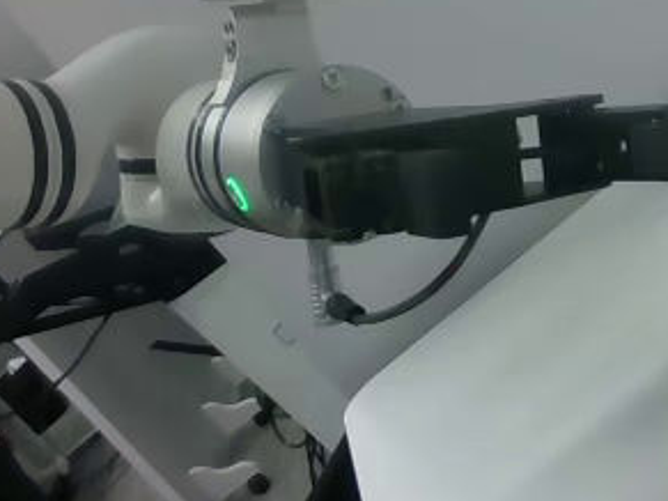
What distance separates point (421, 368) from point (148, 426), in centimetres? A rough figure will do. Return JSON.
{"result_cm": 296}
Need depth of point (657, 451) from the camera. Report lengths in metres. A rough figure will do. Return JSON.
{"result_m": 0.54}
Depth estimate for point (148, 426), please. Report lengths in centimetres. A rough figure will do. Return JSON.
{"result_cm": 371}
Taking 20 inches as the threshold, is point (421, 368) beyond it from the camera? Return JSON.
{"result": true}
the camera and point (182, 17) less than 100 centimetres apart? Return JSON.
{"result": true}
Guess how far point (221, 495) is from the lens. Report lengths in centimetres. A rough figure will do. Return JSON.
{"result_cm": 382}
